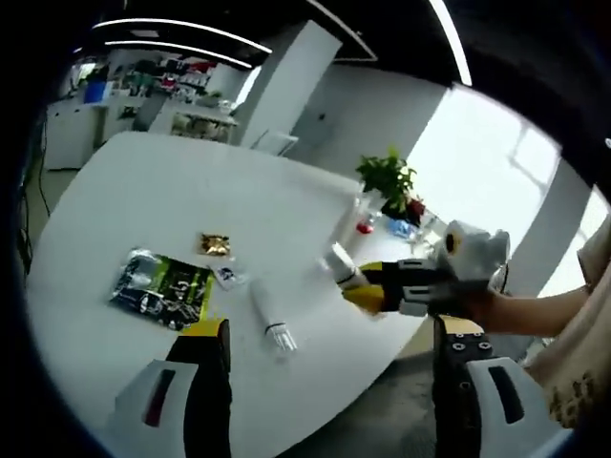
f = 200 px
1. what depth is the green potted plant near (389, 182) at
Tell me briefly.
The camera is 1.0 m from the green potted plant near (389, 182).
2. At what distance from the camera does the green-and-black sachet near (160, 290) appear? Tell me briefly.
Close to 0.2 m.
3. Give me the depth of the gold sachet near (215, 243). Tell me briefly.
It's 0.3 m away.
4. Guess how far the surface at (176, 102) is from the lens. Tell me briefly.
1.8 m from the camera.
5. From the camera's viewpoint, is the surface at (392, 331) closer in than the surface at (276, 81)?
Yes
